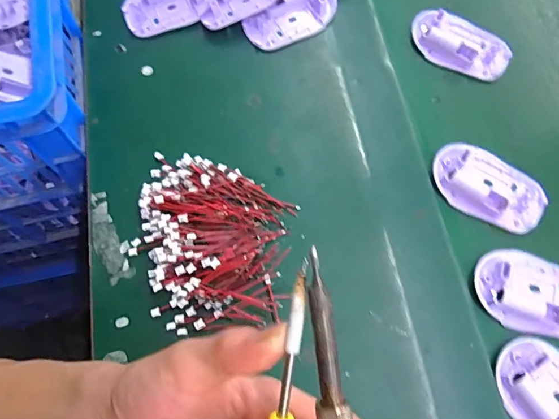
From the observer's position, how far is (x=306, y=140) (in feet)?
1.303

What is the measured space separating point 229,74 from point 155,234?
0.174 metres

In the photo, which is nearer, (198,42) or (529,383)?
(529,383)

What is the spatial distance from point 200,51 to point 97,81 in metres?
0.109

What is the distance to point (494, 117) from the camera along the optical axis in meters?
0.414

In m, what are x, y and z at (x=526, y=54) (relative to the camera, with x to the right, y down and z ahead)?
(0.241, -0.152, 0.435)

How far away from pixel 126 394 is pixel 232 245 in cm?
17.0

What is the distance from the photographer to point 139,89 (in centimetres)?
42.6

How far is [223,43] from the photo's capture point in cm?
43.5

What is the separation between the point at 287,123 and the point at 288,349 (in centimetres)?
27.7

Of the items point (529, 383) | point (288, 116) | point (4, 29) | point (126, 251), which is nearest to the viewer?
point (529, 383)

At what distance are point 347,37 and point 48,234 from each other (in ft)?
1.476

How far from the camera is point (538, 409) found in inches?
12.27

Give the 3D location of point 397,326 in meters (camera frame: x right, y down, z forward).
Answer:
(0.093, 0.092, 0.341)

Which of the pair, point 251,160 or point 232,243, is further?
point 251,160

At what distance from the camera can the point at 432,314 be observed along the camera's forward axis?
13.51 inches

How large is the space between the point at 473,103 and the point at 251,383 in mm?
341

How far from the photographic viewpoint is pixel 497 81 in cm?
42.5

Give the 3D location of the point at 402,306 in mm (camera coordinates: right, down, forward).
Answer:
(98, 77, 347)

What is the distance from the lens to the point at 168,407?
19.1 cm

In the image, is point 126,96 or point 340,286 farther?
point 126,96

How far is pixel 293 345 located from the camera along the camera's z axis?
0.528 feet

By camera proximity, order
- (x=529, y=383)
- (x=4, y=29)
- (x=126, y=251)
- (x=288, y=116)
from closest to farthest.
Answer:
(x=529, y=383), (x=126, y=251), (x=288, y=116), (x=4, y=29)
